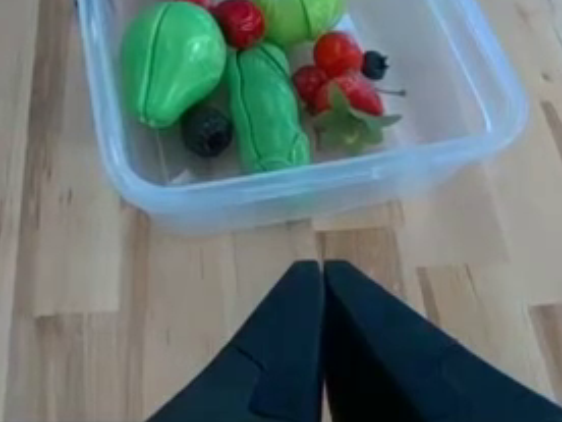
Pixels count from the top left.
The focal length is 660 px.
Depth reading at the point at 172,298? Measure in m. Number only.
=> 0.287
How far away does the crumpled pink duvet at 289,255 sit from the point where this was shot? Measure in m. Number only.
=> Not in view
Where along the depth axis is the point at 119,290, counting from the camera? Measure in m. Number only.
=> 0.286
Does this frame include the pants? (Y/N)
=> N
